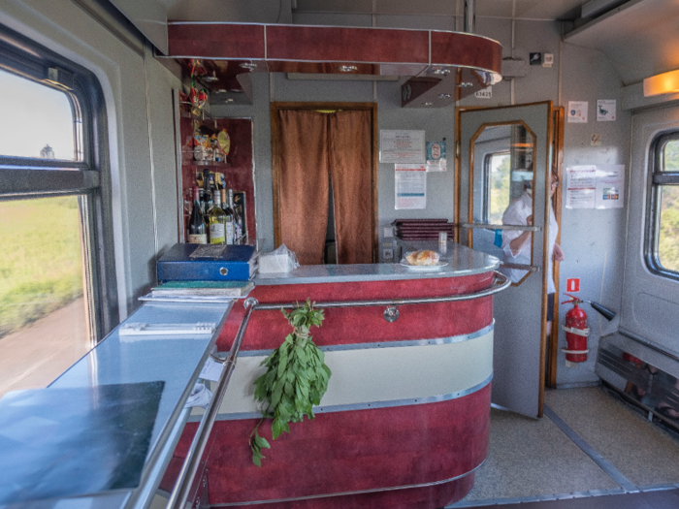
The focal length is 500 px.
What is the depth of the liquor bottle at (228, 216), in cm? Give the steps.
Opposite edges: (225, 188), (231, 244)
True size ≈ 35.5 cm
Size in pixels = √((231 − 225)² + (244 − 188)²) = 56 px
Distance = focal length × true size ÷ size in pixels = 500 × 35.5 ÷ 56 = 317.0 cm
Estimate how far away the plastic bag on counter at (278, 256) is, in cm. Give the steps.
Opposite edges: (257, 261), (298, 261)
True size ≈ 20.9 cm
Size in pixels = 298 − 257 = 41 px
Distance = focal length × true size ÷ size in pixels = 500 × 20.9 ÷ 41 = 254.9 cm
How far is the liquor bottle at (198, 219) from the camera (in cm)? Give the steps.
Opposite edges: (197, 187), (197, 243)
True size ≈ 34.0 cm
Size in pixels = 243 − 187 = 56 px
Distance = focal length × true size ÷ size in pixels = 500 × 34.0 ÷ 56 = 303.6 cm
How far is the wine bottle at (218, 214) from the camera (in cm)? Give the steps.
Opposite edges: (216, 190), (217, 244)
True size ≈ 32.8 cm
Size in pixels = √((217 − 216)² + (244 − 190)²) = 54 px
Distance = focal length × true size ÷ size in pixels = 500 × 32.8 ÷ 54 = 303.7 cm
